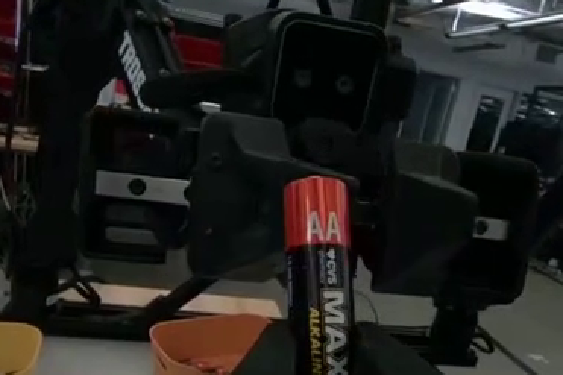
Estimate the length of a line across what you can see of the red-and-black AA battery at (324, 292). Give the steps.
Real size ≈ 1.4 cm
Opposite edges: (289, 294), (353, 292)
Size in pixels = √((353 - 289)² + (294 - 292)²) = 64 px
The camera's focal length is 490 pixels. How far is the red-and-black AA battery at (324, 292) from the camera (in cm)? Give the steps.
Distance = focal length × real size / size in pixels = 490 × 1.4 / 64 = 10.7 cm
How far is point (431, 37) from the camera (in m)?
5.12
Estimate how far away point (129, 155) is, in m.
0.19
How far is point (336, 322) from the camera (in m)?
0.10
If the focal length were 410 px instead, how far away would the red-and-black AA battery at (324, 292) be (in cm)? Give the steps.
Distance = focal length × real size / size in pixels = 410 × 1.4 / 64 = 9.0 cm
